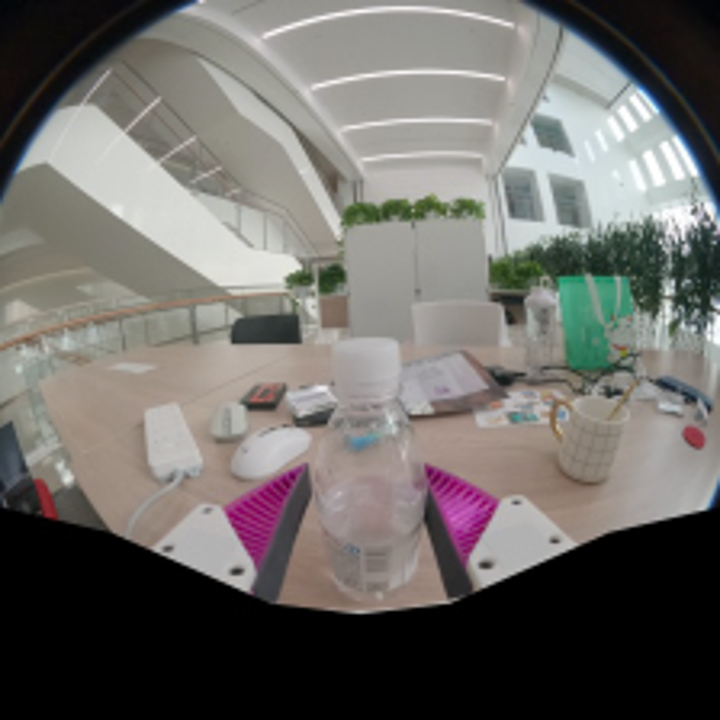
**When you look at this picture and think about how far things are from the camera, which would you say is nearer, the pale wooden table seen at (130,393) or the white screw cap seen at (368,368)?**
the white screw cap

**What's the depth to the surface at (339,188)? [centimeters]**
689.4 centimeters

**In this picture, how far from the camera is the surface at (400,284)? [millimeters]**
2841 millimeters

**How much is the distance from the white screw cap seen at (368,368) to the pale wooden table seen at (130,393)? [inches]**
32.8 inches

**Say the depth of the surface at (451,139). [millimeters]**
4927 millimeters

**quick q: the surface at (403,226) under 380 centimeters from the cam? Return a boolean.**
true

